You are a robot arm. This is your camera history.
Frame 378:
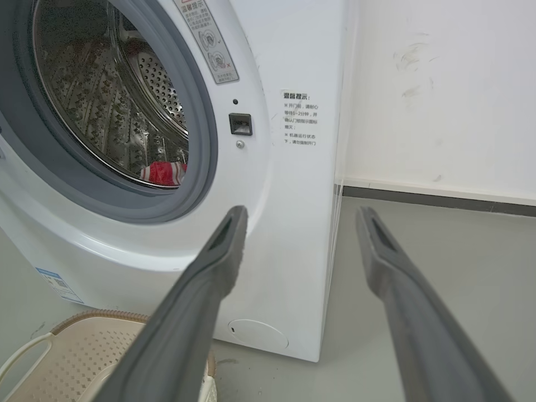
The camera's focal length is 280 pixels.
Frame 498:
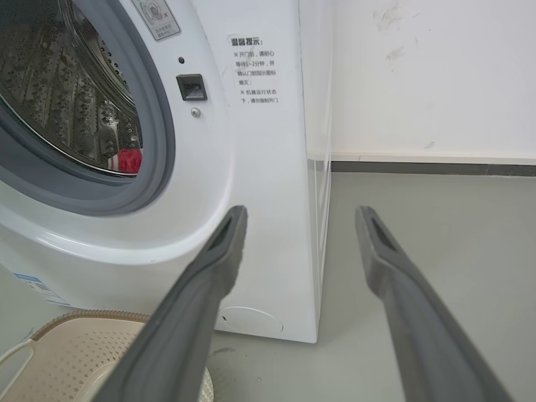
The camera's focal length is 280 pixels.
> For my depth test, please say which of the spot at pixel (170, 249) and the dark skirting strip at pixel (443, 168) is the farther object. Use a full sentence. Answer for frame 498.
Of the two, the spot at pixel (170, 249) and the dark skirting strip at pixel (443, 168), the farther is the dark skirting strip at pixel (443, 168).
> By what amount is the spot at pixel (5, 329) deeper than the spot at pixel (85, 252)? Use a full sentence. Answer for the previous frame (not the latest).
Measured from the camera, the spot at pixel (5, 329) sits behind the spot at pixel (85, 252) by 17.1 cm.
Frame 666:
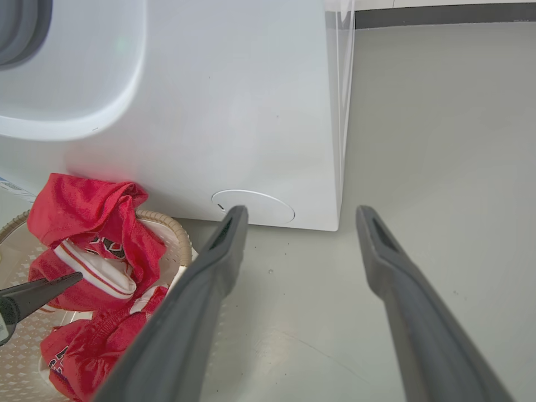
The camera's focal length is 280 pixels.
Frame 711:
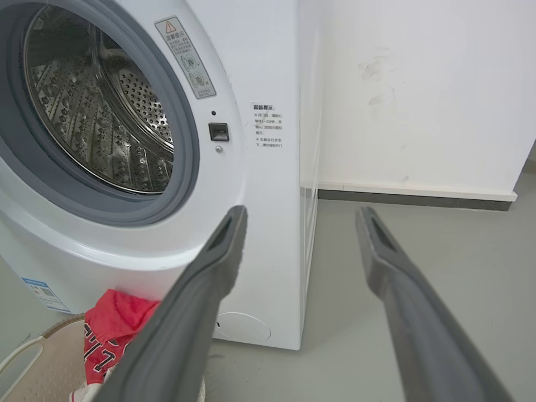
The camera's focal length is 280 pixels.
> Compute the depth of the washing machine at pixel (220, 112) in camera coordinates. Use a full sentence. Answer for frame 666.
The washing machine at pixel (220, 112) appears at a camera distance of 22.5 cm.
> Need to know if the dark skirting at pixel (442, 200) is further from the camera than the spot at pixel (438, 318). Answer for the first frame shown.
yes
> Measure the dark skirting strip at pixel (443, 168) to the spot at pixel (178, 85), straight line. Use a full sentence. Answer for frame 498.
Measured point to point, the dark skirting strip at pixel (443, 168) and the spot at pixel (178, 85) are 87.1 cm apart.
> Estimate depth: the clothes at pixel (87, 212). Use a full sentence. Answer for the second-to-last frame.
The range from the camera to the clothes at pixel (87, 212) is 33.7 cm.
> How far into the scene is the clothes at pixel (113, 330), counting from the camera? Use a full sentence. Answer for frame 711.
The clothes at pixel (113, 330) has a depth from the camera of 45.6 cm.
